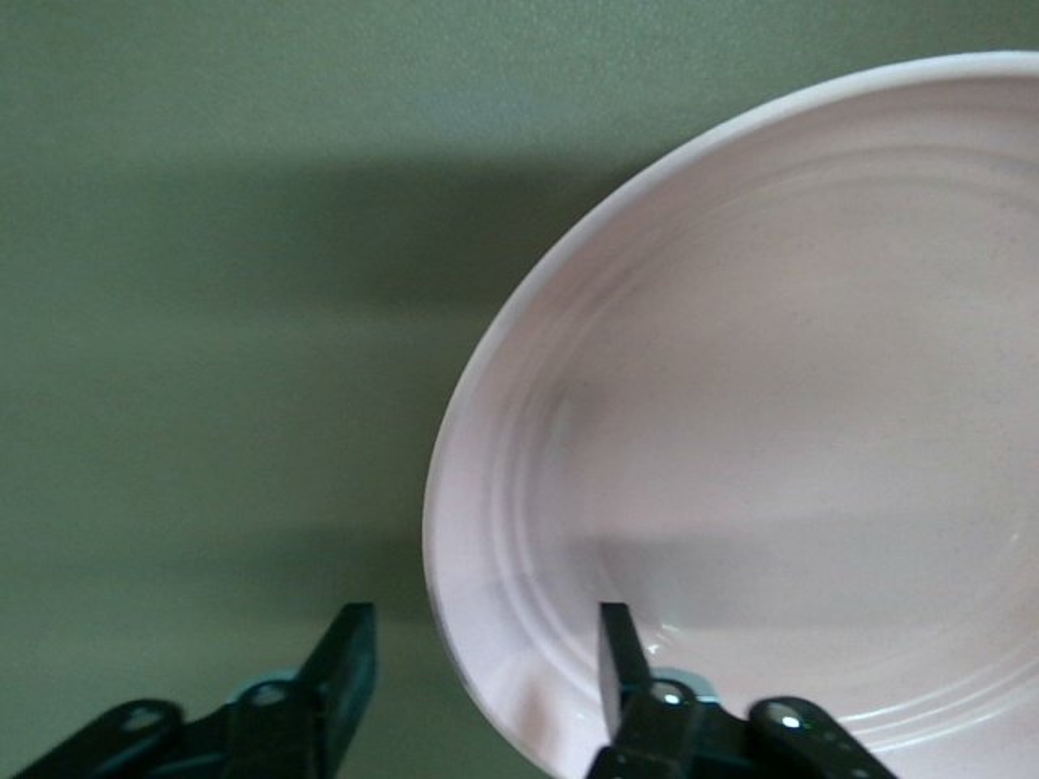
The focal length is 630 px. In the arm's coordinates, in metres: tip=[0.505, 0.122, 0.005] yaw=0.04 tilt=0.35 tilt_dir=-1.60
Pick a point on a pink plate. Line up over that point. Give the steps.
Pink plate: pixel (762, 424)
Spot straight below the gripper: (485, 634)
Gap right in the image ≈ 0.068 m
Gap up in the image ≈ 0.055 m
Image right, in the arm's axes = (cos(yaw), sin(yaw)) = (cos(0.04), sin(0.04)) = (0.999, 0.040)
Image up, in the arm's axes = (-sin(yaw), cos(yaw)) = (-0.040, 0.999)
Move = gap right × image right + gap up × image up = 0.068 × (0.999, 0.040) + 0.055 × (-0.040, 0.999) = (0.066, 0.058) m
New position = tip + move = (0.505, 0.122) + (0.066, 0.058) = (0.571, 0.180) m
Distance to move = √(0.066² + 0.058²) = 0.088 m
Lined up already (within 0.02 m)? 0.088 ≥ 0.02, so no
